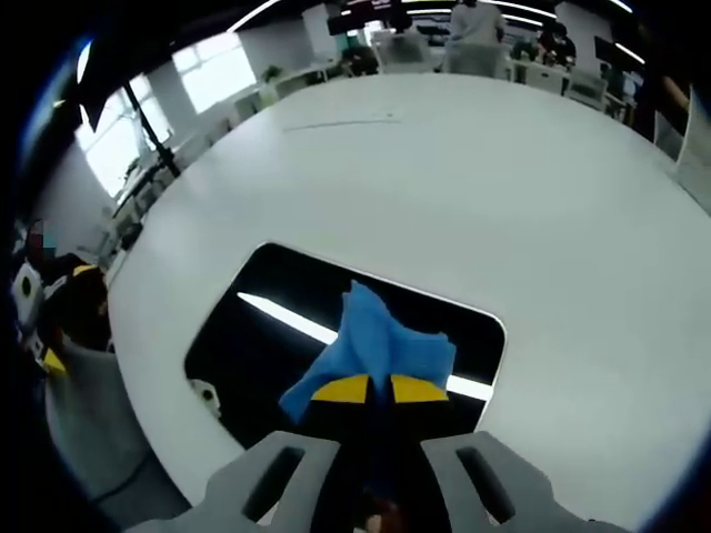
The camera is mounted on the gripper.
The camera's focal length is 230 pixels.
**Which object lies further away from the lens, the blue cloth near x=372, y=344 or the point at x=260, y=104? Answer in a sentence.**
Of the pair the blue cloth near x=372, y=344 and the point at x=260, y=104, the one farther out is the point at x=260, y=104.

**How far is the point at x=418, y=180 from where the picture was taken? Give it in centimetres. Answer in a sentence.**
The point at x=418, y=180 has a depth from the camera of 23.4 cm.

**what's the real distance the point at x=418, y=180 to the blue cloth near x=372, y=344
Give it in centimetres. Answer in a sentence.**
The distance separating the point at x=418, y=180 and the blue cloth near x=372, y=344 is roughly 18.5 cm.

**Is the point at x=270, y=453 more than 10 cm from where the picture was taken? Answer yes or no.**
No

**i need the depth for the point at x=422, y=337
Give it in centimetres. Answer in a sentence.**
The point at x=422, y=337 lies at roughly 11.5 cm from the camera.

**Compare the point at x=533, y=224 with the point at x=401, y=389: which one is closer to the camera? Answer in a sentence.**
Between the point at x=401, y=389 and the point at x=533, y=224, the nearer to the camera turns out to be the point at x=401, y=389.

